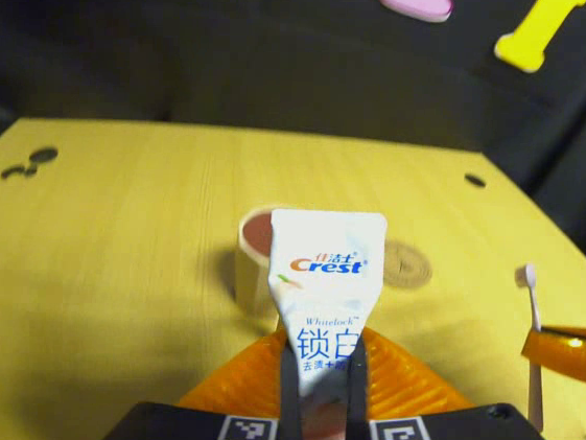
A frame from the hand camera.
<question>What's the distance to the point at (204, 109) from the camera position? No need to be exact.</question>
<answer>533 millimeters</answer>
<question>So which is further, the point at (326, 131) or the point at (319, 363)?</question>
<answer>The point at (326, 131)</answer>
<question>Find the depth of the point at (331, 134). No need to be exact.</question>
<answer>625 millimeters</answer>
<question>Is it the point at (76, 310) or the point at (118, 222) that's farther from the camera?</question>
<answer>The point at (118, 222)</answer>
